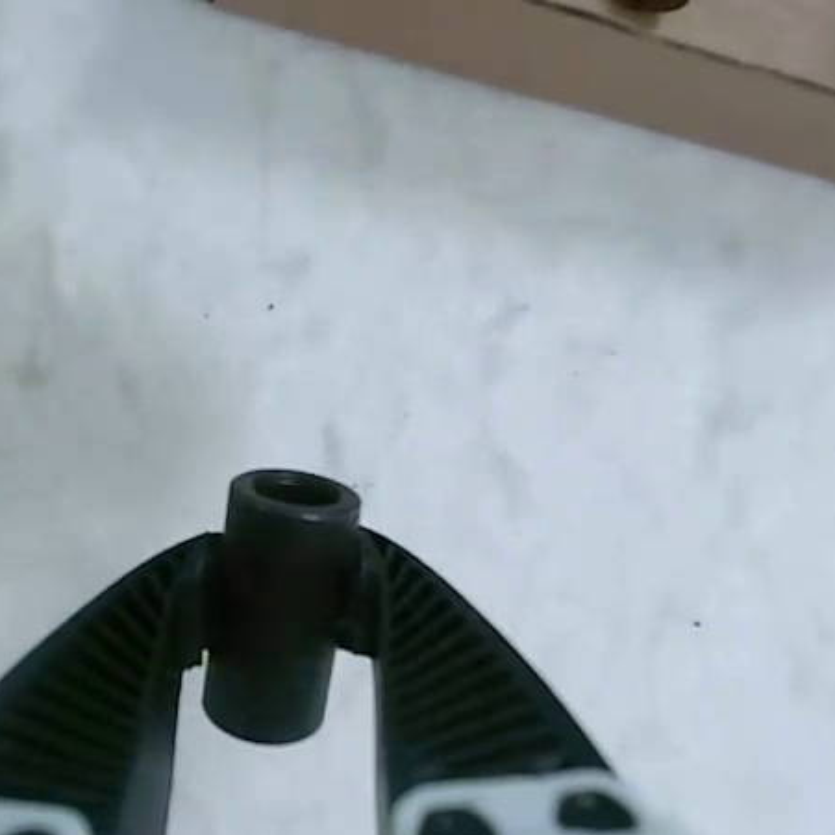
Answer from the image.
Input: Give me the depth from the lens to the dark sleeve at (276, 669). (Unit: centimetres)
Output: Approximately 12.0 centimetres.
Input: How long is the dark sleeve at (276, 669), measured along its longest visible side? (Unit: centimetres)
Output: My estimate is 4.0 centimetres.
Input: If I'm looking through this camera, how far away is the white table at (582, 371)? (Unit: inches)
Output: Depth: 6.8 inches.
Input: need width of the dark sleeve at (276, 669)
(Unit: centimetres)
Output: That'd be about 1.9 centimetres.
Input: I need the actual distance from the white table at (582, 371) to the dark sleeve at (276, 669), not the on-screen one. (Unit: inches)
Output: About 3.7 inches apart.
